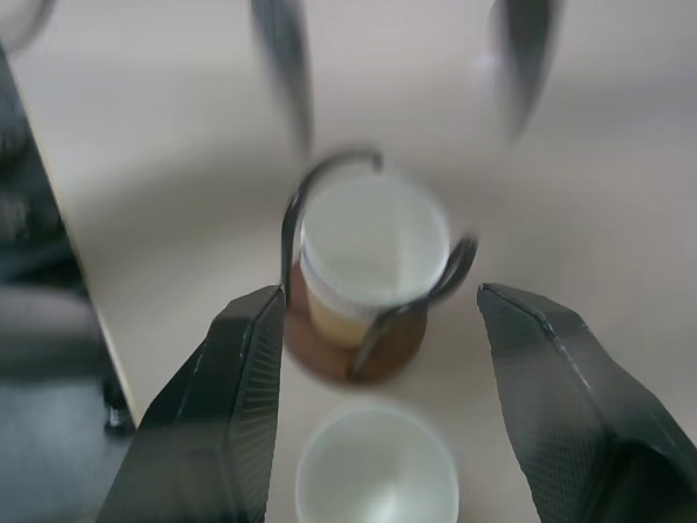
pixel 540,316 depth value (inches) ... 3.1
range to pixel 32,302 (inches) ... 17.1
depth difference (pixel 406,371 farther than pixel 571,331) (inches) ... 9.2
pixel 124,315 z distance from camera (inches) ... 12.1
